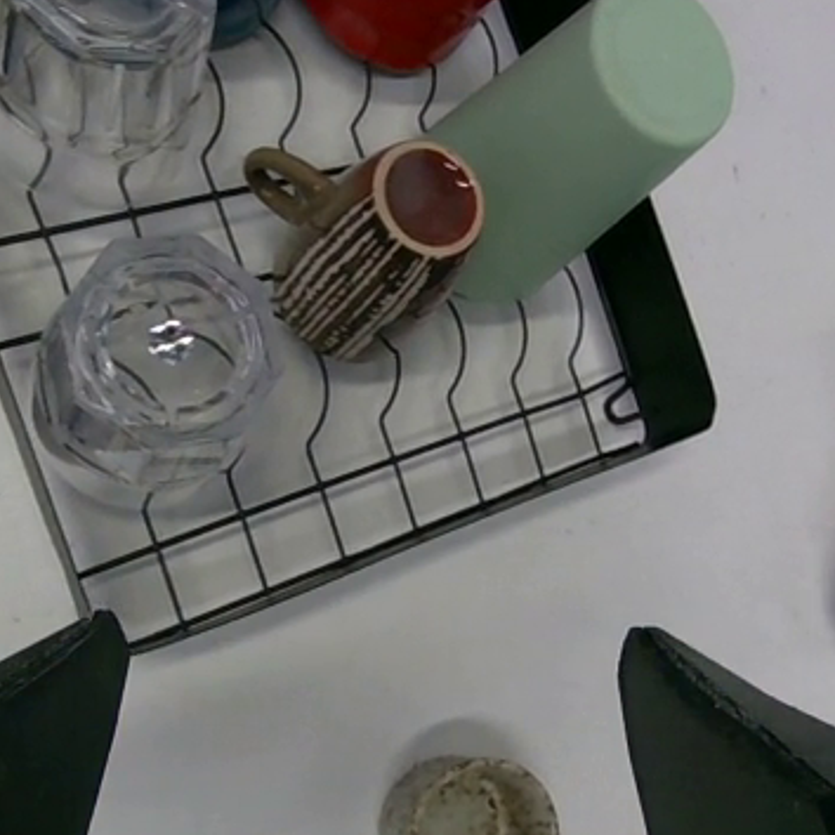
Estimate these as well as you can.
how far do I still have to push forward to be even with the brown glazed mug located at x=376, y=248
Measure in centimeters. Reply in plain English.
Answer: Roughly 19 cm ahead of the tips.
How far do I shift left or right to line up with the pale green tumbler (centimeters)? Reply in plain English.
Answer: I'd say 6 cm right.
Camera-to-red mug located at x=397, y=12 range (centimeters)? Reply in plain English.
Answer: 38 cm, roughly.
How far past the fingertips, in the pointing direction, is the pale green tumbler (centimeters)? Reply in plain English.
Answer: 23 cm.
